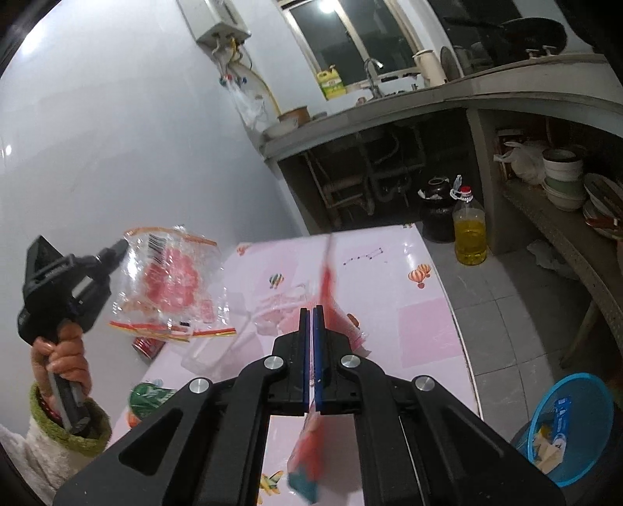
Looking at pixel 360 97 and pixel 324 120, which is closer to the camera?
pixel 324 120

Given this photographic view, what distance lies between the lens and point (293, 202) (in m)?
1.288

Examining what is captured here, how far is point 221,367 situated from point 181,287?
0.624 ft

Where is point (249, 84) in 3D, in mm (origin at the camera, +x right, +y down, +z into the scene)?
(-340, -991, 1080)

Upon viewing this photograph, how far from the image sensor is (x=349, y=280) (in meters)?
0.411

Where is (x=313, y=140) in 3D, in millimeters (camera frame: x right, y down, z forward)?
(23, -563, 1058)

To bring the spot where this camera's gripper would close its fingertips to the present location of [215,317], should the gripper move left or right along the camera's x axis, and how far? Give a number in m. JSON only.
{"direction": "left", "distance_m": 0.094}

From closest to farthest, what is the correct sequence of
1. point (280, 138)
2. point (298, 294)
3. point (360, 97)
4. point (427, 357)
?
point (427, 357) → point (298, 294) → point (280, 138) → point (360, 97)

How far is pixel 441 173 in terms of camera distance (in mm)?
1215

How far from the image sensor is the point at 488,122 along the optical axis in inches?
23.06

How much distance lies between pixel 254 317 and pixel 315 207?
120.6 cm

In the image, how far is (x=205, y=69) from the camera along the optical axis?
78.2 centimetres

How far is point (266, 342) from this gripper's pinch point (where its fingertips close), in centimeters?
25.4

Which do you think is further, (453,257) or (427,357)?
(453,257)

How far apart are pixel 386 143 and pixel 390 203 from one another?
40.7cm

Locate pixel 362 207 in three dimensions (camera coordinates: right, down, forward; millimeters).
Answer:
(374, -349, 1631)

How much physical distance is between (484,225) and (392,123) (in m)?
0.660

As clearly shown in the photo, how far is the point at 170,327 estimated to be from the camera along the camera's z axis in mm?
190

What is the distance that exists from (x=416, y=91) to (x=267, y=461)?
1224 millimetres

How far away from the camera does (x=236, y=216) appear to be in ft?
2.922

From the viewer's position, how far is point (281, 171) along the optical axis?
3.991ft

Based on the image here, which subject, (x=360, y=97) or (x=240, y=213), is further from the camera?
(x=360, y=97)

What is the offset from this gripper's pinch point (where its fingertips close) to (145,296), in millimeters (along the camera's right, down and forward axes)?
(-160, 1, 62)

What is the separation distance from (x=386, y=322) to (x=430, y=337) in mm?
67

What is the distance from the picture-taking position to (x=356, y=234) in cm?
54.5

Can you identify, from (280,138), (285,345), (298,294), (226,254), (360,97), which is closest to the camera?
(285,345)

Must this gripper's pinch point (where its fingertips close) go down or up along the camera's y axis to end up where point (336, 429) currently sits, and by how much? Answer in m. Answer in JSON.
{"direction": "down", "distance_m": 0.138}
